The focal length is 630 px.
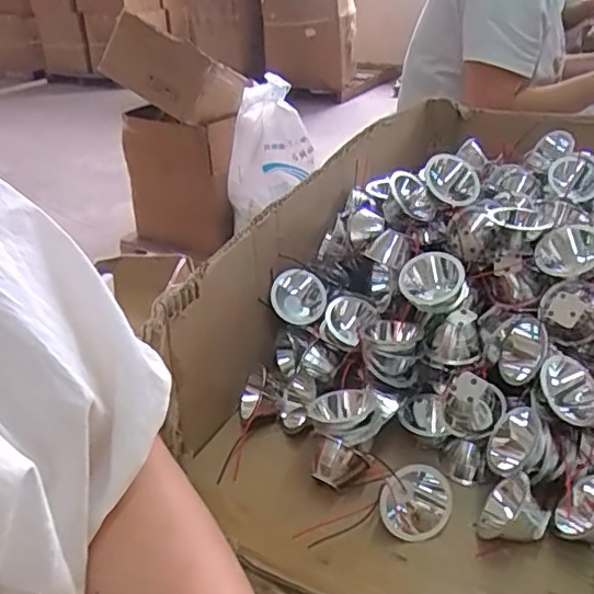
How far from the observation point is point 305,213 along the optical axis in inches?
18.86

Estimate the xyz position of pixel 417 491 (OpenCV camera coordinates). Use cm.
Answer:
(7.0, 11.3, 36.7)

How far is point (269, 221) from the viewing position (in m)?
0.433

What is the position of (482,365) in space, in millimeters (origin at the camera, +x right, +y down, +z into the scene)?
(123, 45, 417)

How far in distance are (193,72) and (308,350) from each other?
0.938m

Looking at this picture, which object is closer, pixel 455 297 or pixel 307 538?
pixel 307 538

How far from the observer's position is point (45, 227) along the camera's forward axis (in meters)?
0.275

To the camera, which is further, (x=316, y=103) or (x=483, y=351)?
(x=316, y=103)

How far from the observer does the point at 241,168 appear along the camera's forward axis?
4.758ft

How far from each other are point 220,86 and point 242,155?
6.80 inches

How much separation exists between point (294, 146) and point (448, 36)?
66.6 cm

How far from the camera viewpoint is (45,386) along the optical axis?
22.9cm

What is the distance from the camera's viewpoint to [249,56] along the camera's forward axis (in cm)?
195.0

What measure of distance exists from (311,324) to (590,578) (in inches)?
9.10

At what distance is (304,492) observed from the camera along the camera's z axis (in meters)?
0.388

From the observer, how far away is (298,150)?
1.417m

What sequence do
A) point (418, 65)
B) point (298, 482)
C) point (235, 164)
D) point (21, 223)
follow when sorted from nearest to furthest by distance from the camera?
point (21, 223) < point (298, 482) < point (418, 65) < point (235, 164)

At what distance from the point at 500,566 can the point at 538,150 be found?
0.347m

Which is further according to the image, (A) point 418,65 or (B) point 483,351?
(A) point 418,65

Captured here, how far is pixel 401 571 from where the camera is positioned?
34.8cm

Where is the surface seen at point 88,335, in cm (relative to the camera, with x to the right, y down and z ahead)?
(-8.9, 1.7, 26.9)

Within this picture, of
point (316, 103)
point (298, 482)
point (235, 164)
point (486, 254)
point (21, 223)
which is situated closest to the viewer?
point (21, 223)

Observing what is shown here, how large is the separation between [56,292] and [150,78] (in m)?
1.130
